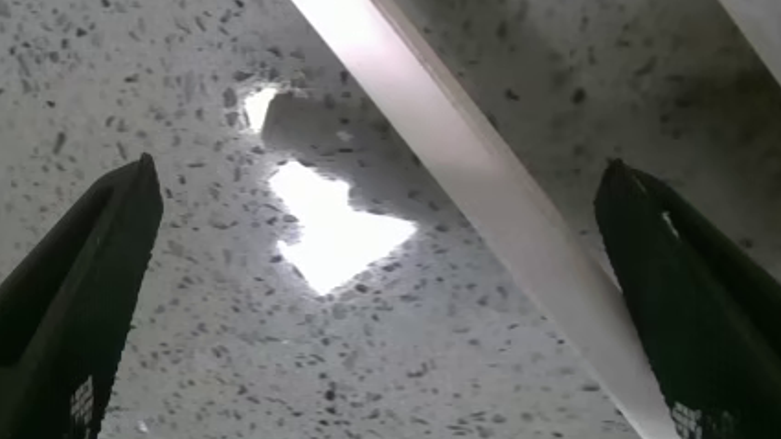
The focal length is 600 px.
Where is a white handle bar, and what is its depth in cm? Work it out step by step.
Position in the image: (445, 151)
Endpoints: (425, 166), (485, 118)
Apparent span = √((485 - 425)² + (166 - 118)²) = 77 px
Actual span ≈ 1.4 cm
Depth = focal length · actual span / apparent span = 600 · 1.4 / 77 = 10.9 cm
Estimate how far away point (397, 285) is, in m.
0.16
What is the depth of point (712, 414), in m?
0.09
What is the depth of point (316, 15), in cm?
10.2
